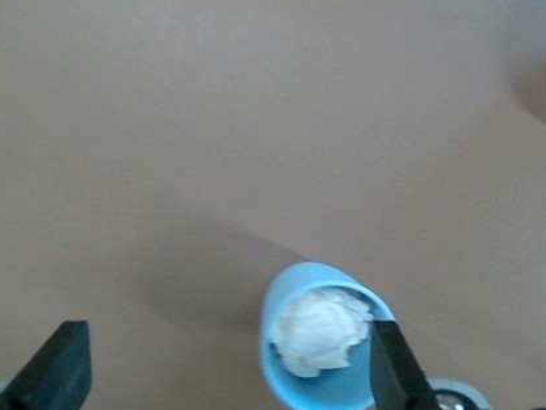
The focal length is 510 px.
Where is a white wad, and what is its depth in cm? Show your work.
Pixel: (322, 329)
Edge pixels: (292, 372), (345, 291)
Size in the image = √((345 − 292)² + (372 − 291)²) = 97 px
Real size ≈ 6.0 cm
Distance from the camera = focal length × real size ÷ size in the image = 510 × 6.0 ÷ 97 = 31.5 cm
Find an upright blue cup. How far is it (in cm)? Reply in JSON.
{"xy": [332, 394], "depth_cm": 30.4}
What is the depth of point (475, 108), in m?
0.396
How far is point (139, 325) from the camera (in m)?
0.377
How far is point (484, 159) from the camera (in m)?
0.396
